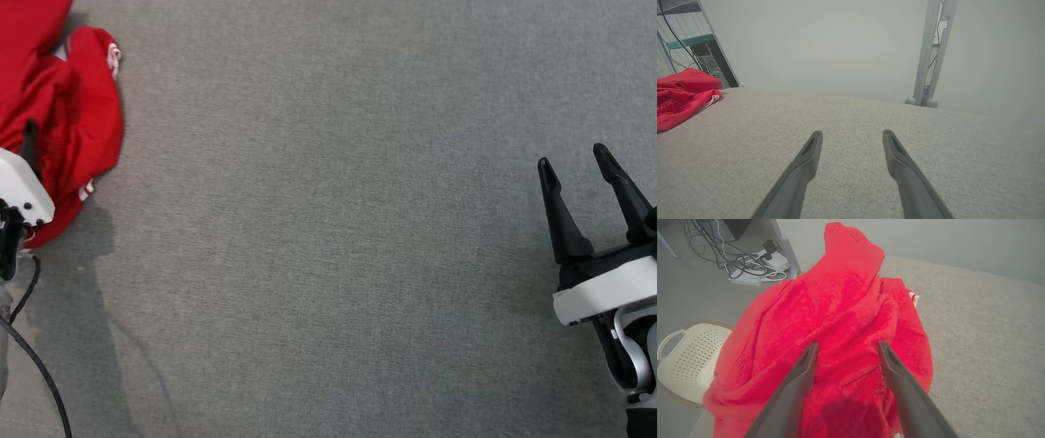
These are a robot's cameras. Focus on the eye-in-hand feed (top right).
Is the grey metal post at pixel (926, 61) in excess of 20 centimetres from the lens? yes
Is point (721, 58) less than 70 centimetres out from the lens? no
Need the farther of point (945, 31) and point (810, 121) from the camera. point (945, 31)
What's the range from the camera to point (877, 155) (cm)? 18.6
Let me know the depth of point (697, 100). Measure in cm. 35.2
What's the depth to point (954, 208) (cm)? 13.0
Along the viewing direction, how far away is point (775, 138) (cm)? 22.9
